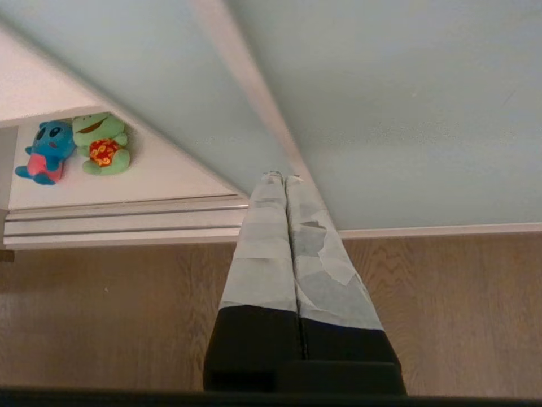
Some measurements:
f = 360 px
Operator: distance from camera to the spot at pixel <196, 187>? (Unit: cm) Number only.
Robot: 87.3
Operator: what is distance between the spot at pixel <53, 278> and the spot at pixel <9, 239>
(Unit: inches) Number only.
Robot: 6.3
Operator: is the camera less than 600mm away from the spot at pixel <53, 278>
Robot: No
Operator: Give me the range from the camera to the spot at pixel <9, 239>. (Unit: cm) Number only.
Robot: 96.1
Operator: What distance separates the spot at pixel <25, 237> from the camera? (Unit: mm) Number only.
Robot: 952
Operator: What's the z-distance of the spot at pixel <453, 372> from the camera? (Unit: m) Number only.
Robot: 0.780
